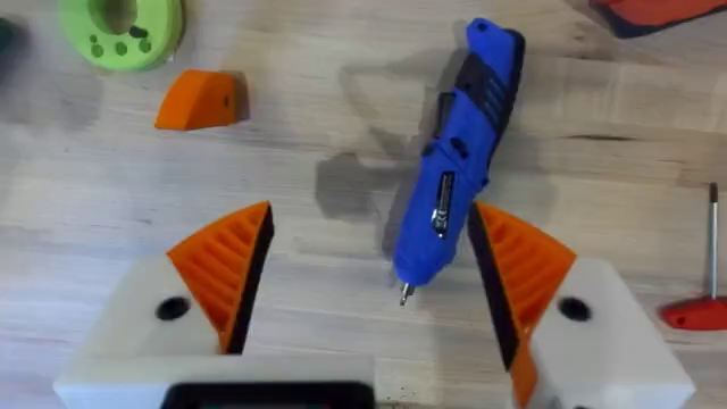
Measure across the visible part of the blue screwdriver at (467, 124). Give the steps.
Actual size ~ 21.2 cm
Edge pixels: (411, 294), (500, 27)
Size in the image = sqrt((500 - 411)**2 + (294 - 27)**2) = 281 px
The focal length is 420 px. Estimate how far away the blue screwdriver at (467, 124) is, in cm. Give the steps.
Depth = focal length * actual size / size in the image = 420 * 21.2 / 281 = 31.7 cm
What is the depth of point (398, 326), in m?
0.378
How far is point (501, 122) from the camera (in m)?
0.300
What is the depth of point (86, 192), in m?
0.362
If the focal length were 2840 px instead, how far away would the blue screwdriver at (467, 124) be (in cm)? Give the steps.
Depth = focal length * actual size / size in the image = 2840 * 21.2 / 281 = 214.3 cm
